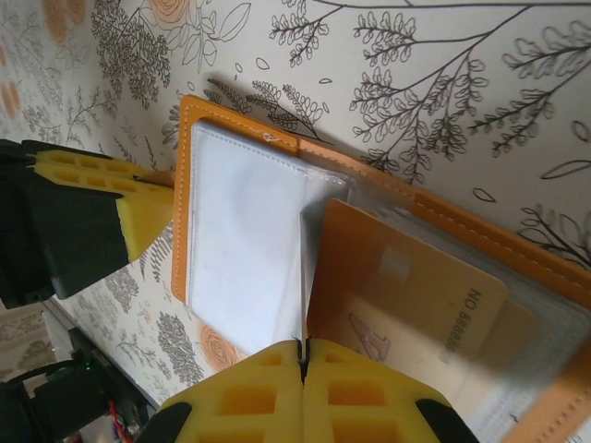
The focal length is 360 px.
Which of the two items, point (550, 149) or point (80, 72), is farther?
point (80, 72)

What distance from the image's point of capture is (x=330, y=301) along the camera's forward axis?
11.8 cm

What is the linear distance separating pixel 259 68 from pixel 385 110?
5.4 centimetres

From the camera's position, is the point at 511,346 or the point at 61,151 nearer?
the point at 511,346

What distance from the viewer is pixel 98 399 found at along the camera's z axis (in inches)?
15.47

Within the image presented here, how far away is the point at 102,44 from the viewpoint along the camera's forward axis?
0.685 feet

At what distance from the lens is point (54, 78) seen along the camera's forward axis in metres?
0.278

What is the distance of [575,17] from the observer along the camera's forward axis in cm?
7.1

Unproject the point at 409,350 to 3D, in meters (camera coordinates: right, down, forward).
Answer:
(0.033, 0.038, 0.105)

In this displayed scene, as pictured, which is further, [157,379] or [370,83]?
[157,379]

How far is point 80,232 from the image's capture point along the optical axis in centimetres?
15.3

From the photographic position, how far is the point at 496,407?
9.6 cm

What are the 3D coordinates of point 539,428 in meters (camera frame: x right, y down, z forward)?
(0.062, 0.053, 0.092)

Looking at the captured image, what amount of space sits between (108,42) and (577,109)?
22.4 centimetres

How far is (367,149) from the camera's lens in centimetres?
11.0

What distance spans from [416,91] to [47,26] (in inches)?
11.27

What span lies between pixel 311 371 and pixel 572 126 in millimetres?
75

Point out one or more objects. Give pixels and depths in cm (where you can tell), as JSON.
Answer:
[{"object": "clear sleeve", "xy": [259, 259]}, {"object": "credit card", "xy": [407, 287], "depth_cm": 10.0}]
